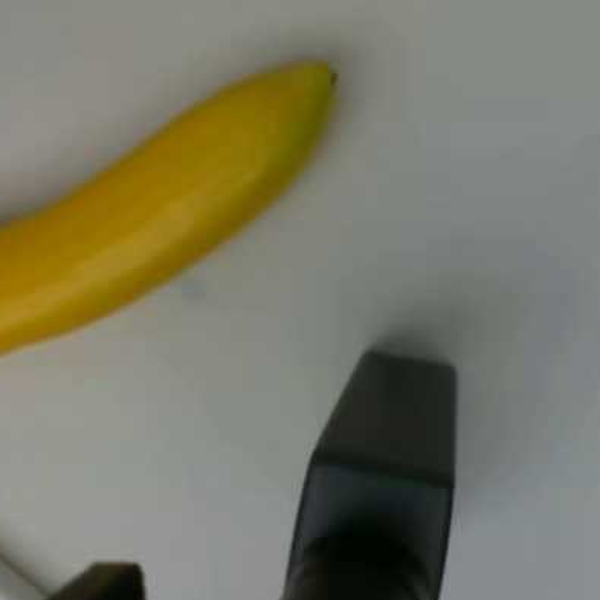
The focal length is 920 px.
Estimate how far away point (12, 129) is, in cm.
29.0
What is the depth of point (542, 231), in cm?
29.3
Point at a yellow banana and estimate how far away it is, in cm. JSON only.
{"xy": [20, 283], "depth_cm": 27.2}
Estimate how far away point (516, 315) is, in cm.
30.0
